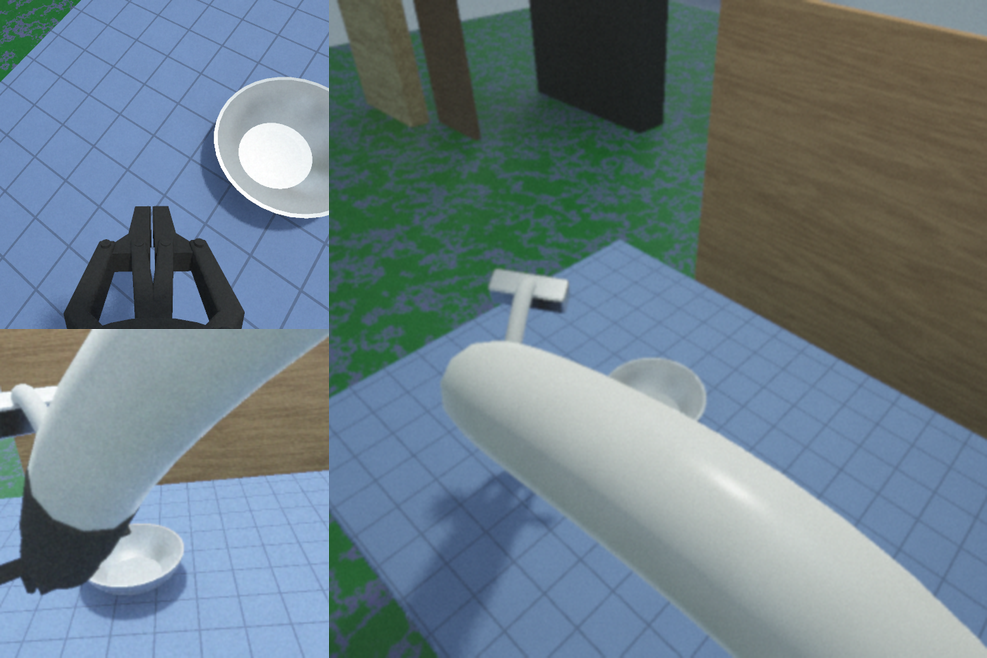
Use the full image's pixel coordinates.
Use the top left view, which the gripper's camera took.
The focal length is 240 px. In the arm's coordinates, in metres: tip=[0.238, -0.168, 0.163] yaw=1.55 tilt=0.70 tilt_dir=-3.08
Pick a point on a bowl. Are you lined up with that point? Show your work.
Bowl: at (293, 147)
Spot straight below the gripper: (158, 223)
Error right in the image ≈ 0.136 m
Error up in the image ≈ 0.072 m
Image right, in the arm's axes = (cos(yaw), sin(yaw)) = (cos(1.55), sin(1.55)) = (0.021, 1.000)
Image up, in the arm's axes = (-sin(yaw), cos(yaw)) = (-1.000, 0.021)
Move = error right × image right + error up × image up = 0.136 × (0.021, 1.000) + 0.072 × (-1.000, 0.021) = (-0.069, 0.138) m
New position = tip + move = (0.238, -0.168) + (-0.069, 0.138) = (0.169, -0.030) m
Length of the move = √((-0.069)² + 0.138²) = 0.154 m
Lined up (within 0.02 m)? 0.154 ≥ 0.02, so no
